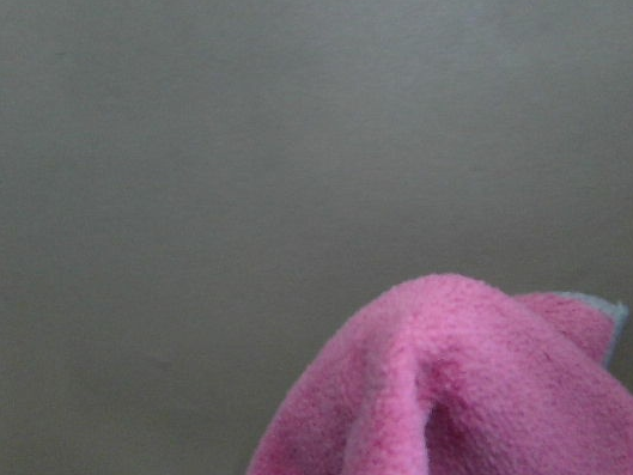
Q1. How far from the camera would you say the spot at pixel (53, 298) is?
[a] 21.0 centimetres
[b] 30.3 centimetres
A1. [a]

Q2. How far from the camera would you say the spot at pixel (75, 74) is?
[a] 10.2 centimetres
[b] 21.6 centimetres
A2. [b]

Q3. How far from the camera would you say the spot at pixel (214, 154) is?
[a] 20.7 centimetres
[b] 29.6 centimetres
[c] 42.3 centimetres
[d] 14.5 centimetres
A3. [a]

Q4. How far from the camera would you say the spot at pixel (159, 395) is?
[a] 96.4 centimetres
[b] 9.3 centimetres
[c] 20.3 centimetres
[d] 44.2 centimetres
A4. [c]

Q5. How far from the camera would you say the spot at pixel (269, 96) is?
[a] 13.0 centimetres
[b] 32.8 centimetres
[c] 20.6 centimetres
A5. [c]

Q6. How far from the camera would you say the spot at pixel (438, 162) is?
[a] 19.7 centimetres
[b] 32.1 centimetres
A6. [a]

